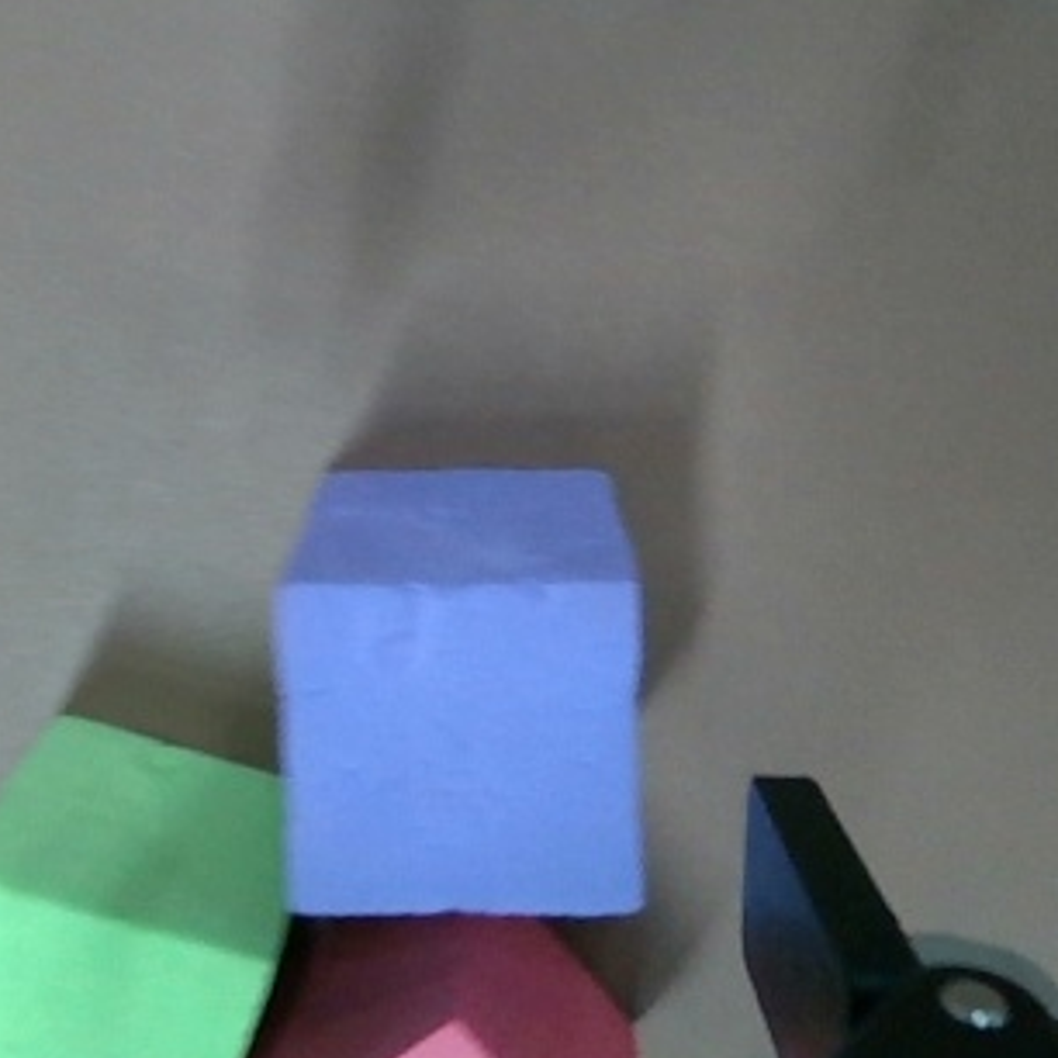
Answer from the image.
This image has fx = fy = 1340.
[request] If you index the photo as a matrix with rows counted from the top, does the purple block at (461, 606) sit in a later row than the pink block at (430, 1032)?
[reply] No.
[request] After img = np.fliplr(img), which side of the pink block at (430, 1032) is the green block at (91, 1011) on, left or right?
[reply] Right.
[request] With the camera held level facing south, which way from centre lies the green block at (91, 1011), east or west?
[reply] East.
